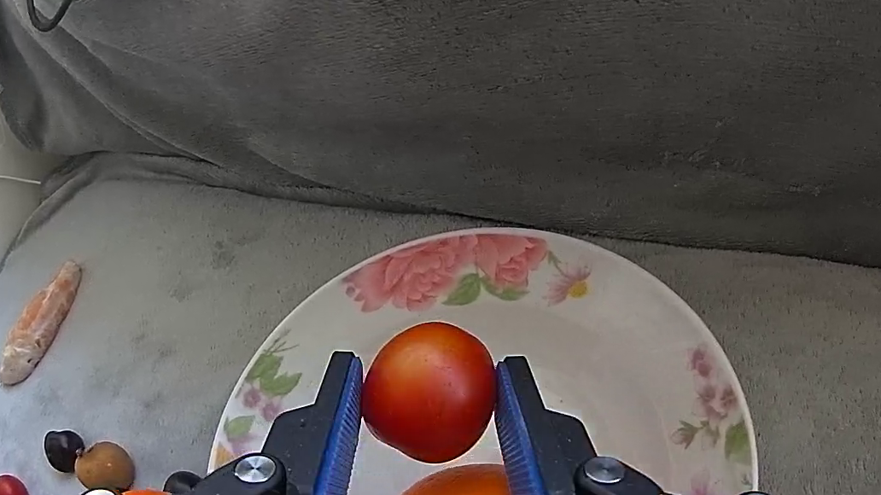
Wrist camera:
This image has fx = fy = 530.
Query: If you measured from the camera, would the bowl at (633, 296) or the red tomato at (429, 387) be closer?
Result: the red tomato
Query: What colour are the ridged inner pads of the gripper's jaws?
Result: Blue
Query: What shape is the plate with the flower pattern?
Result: The plate is round.
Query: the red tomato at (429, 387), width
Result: approx. 3.0 centimetres
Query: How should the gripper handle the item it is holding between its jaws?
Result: Hold it with a gentle, steady squeeze so that it neither bruises nor slips out.
